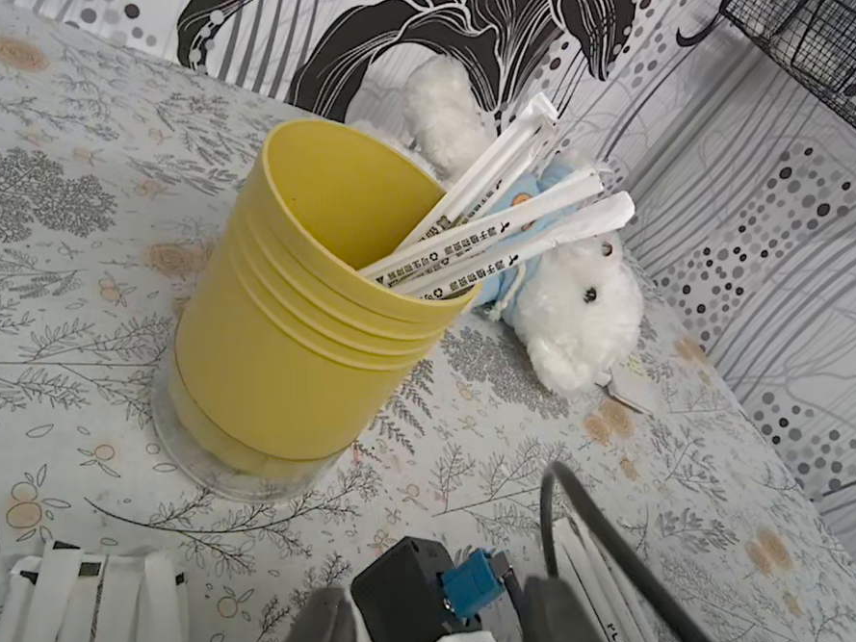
[INFO] true width of the mustard-yellow cylindrical cup at x=301, y=344: 0.097 m.
[INFO] depth at the mustard-yellow cylindrical cup at x=301, y=344: 0.268 m.
